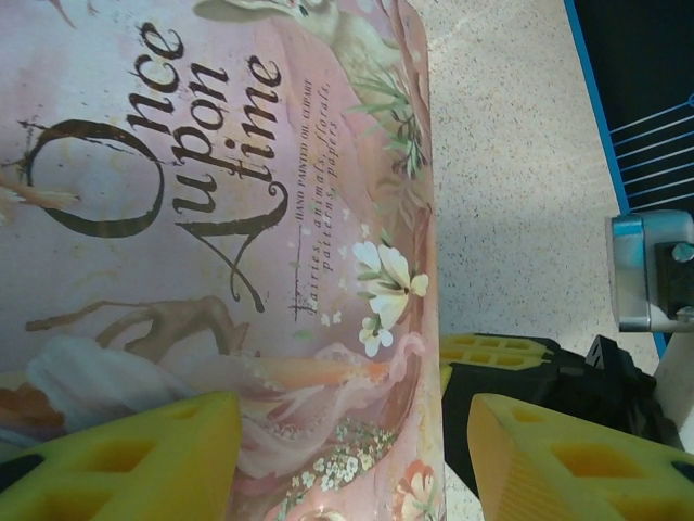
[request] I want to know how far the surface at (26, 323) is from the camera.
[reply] 76 mm
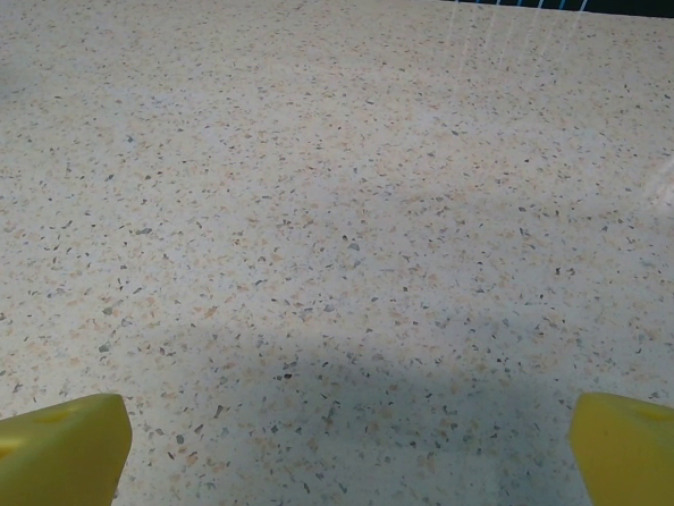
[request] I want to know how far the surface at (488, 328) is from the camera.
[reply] 185 mm
